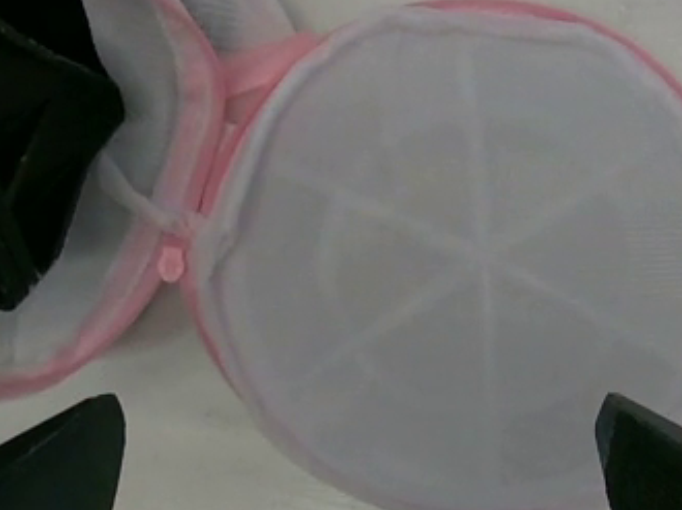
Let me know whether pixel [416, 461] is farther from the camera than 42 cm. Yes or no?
no
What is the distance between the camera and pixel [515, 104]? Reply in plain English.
From the viewpoint of this photo, pixel [515, 104] is 26.6 cm away.
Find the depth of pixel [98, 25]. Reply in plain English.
Pixel [98, 25] sits 23.2 cm from the camera.
